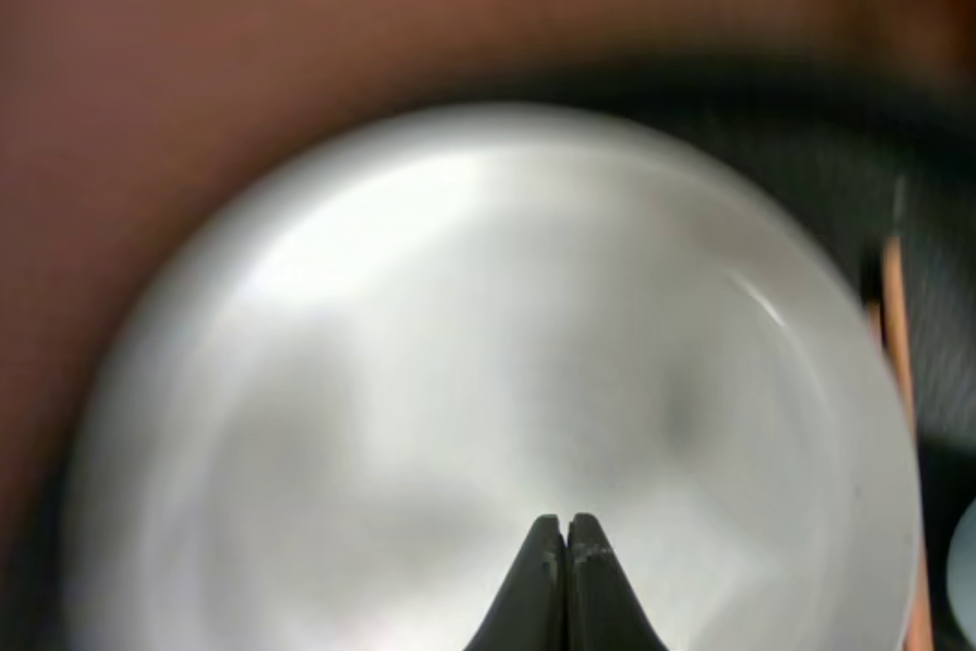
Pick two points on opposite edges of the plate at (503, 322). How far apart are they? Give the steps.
Real size ≈ 20.3 cm
Opposite edges: (100, 385), (893, 385)
Apparent size = 893 - 100 = 793 px
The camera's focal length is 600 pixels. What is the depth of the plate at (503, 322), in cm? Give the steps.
Distance = focal length * real size / apparent size = 600 * 20.3 / 793 = 15.4 cm
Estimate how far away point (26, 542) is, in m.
0.143
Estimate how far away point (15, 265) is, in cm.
15.2
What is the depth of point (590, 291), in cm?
15.8
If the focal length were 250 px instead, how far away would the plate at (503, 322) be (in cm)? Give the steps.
Distance = focal length * real size / apparent size = 250 * 20.3 / 793 = 6.4 cm
